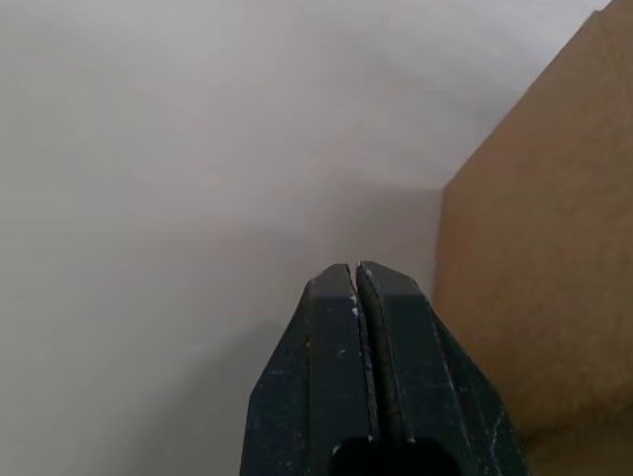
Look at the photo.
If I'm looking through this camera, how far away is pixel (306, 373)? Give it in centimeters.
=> 6.6 cm.
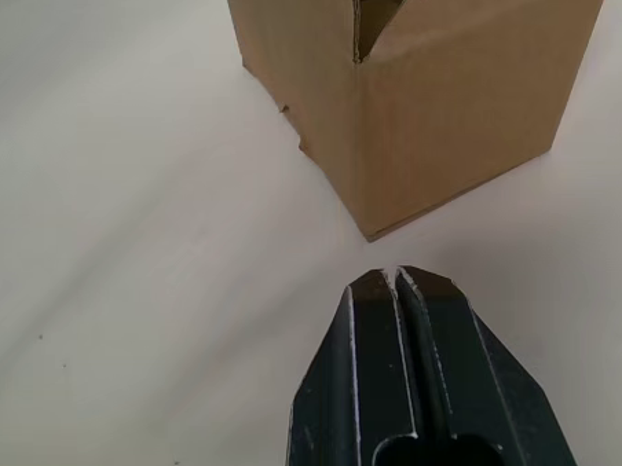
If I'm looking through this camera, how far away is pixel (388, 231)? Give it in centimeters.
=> 15.6 cm.
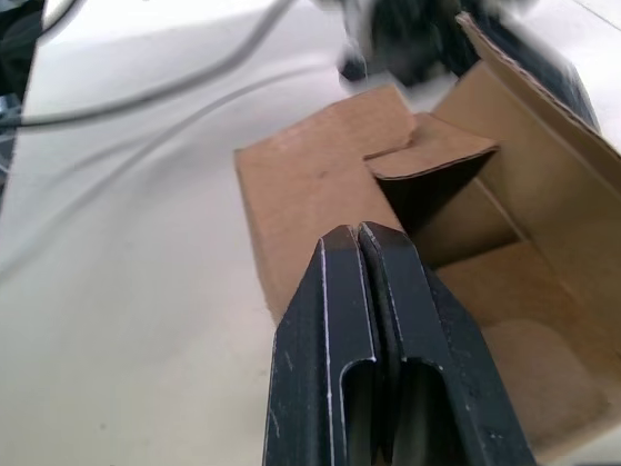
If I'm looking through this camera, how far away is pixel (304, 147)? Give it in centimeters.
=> 13.1 cm.
